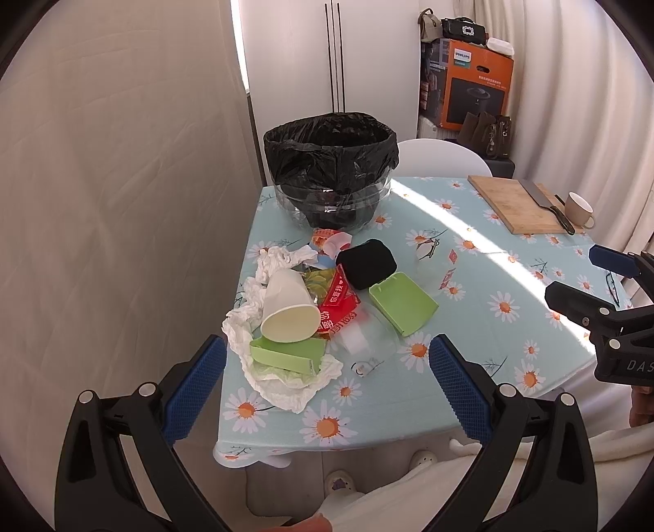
Distance from the spot at pixel [294, 130] to the spot at pixel [462, 195]?
[A] 120.0 cm [B] 196.0 cm [C] 44.9 cm [D] 73.4 cm
=> C
Tell which is farther away: the spot at pixel [487, 179] or the spot at pixel [218, 367].
[A] the spot at pixel [487, 179] [B] the spot at pixel [218, 367]
=> A
What distance is the spot at pixel [493, 204] from the camera at?
[A] 115.4 cm [B] 52.6 cm
=> B
The spot at pixel [502, 277] — depth?
[A] 38.9 cm [B] 19.0 cm [C] 27.2 cm [D] 13.2 cm
=> A
Depth of the spot at pixel [294, 130] from the viewer?
[A] 31.0 cm [B] 49.1 cm
=> B
which of the spot at pixel [274, 425] and the spot at pixel [462, 195] does the camera see from farther away
[A] the spot at pixel [462, 195] [B] the spot at pixel [274, 425]
=> A
